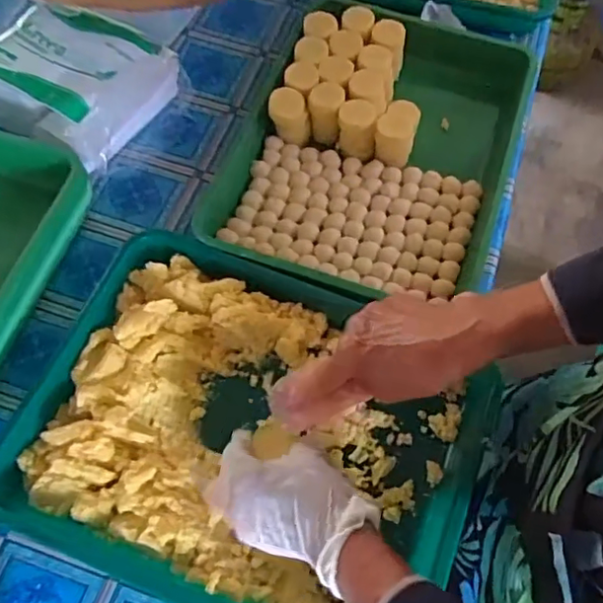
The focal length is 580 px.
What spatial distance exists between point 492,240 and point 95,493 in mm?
431

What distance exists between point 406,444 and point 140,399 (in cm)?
22.8

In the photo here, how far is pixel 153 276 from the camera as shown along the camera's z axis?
0.533 metres

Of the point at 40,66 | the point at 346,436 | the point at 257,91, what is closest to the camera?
the point at 346,436

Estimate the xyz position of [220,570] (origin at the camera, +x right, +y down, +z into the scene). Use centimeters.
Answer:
(-6.0, 20.1, 43.0)

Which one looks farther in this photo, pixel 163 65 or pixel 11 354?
pixel 163 65

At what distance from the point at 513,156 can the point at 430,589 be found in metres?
0.444

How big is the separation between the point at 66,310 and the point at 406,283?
1.053ft

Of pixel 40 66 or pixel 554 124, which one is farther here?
pixel 554 124

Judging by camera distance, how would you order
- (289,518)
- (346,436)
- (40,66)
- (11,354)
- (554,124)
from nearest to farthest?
(289,518) → (346,436) → (11,354) → (40,66) → (554,124)

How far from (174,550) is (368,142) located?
0.423 metres

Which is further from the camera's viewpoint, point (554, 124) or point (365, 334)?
point (554, 124)

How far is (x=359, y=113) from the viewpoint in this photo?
58.9 centimetres

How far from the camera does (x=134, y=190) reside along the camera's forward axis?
60.8 centimetres

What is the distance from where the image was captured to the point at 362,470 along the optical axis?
1.578ft

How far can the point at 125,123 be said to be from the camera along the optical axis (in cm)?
59.3

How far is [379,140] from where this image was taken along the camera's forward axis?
584 mm

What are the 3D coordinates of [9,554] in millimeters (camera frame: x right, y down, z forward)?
(-228, 198, 463)

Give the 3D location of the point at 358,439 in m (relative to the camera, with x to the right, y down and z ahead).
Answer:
(0.050, 0.119, 0.494)

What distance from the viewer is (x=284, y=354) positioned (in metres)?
0.525

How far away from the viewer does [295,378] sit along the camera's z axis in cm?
46.4

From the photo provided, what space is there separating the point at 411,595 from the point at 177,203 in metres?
0.429

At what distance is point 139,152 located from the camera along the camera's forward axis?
63.1 cm
